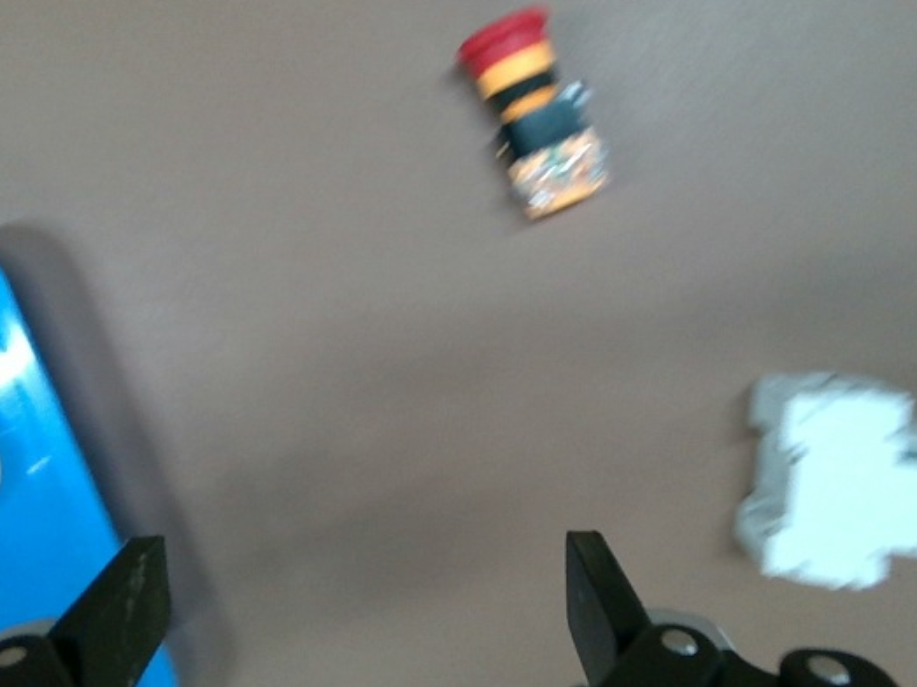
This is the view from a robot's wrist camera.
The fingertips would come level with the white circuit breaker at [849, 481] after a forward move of 94 millimeters.
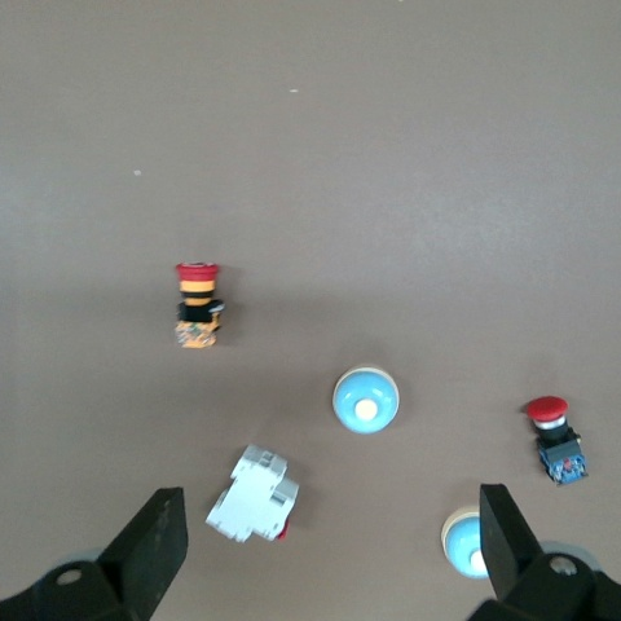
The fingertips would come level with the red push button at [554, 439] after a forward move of 298 millimeters.
